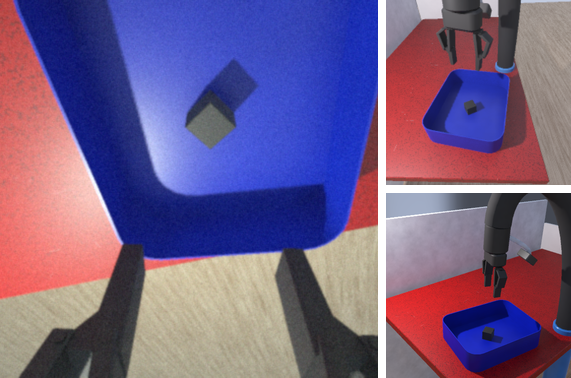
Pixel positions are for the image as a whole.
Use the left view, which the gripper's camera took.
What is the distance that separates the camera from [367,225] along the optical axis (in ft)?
1.188

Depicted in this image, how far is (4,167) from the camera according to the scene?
0.341 meters

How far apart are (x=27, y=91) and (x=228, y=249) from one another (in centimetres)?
25.5

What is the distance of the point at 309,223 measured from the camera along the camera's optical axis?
320 millimetres

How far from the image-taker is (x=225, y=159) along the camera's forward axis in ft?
1.028

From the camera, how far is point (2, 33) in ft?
0.834

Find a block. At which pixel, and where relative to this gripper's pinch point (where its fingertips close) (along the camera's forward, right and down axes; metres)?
(210, 119), offset (0.116, 0.008, -0.094)

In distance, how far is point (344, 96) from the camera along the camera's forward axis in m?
0.247

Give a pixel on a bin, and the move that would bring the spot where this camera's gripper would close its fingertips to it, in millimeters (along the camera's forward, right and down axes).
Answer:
(271,88), offset (128, 65, -126)

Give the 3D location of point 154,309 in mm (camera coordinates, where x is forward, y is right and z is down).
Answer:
(1827, -215, 754)

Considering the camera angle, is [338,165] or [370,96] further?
[338,165]

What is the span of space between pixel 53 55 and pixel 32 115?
0.106 m

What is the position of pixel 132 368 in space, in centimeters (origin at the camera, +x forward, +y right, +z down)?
(238.9, -45.7, 146.7)

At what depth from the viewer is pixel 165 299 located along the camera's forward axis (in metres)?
1.753

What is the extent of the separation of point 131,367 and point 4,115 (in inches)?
102.06

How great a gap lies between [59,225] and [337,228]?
0.337m

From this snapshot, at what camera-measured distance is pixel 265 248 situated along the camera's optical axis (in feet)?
1.007
